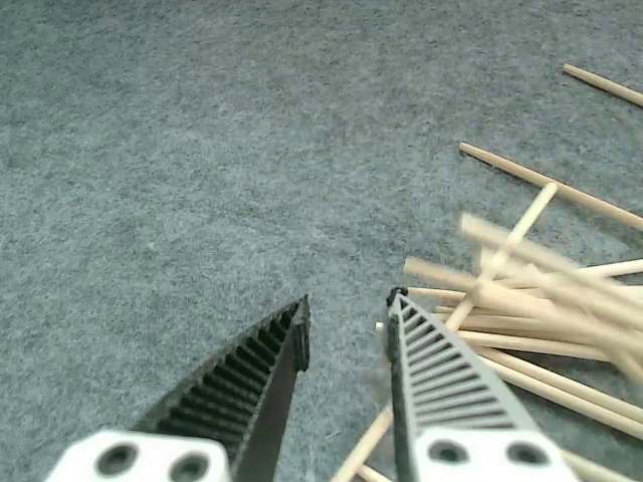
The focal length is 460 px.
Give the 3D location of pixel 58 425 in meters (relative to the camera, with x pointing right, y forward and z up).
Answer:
(-0.103, 0.185, -0.077)

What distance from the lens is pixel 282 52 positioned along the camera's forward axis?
30.2 cm

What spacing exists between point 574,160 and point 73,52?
32.4cm

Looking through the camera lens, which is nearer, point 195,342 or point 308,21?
point 195,342

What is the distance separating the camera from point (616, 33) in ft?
1.017

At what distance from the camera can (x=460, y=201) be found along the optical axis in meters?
0.238

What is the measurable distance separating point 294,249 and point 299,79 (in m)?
0.121

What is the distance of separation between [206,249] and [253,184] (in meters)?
0.045

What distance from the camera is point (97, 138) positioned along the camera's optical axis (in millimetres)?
268

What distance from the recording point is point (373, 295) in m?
0.213

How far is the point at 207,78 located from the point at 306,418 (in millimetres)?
214

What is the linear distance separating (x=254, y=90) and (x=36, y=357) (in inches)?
7.31

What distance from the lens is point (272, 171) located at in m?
0.249

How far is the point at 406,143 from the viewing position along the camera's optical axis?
10.17 inches

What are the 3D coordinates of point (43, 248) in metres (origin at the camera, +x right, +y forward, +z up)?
(-0.134, 0.228, -0.007)

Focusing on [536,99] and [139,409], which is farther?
[536,99]

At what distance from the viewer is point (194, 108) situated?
0.910 ft

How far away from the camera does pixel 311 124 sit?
26.7 cm

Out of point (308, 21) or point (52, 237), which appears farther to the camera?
point (308, 21)

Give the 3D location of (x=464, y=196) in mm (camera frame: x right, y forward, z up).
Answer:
(79, 239, 20)

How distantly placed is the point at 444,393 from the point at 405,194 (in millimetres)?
159
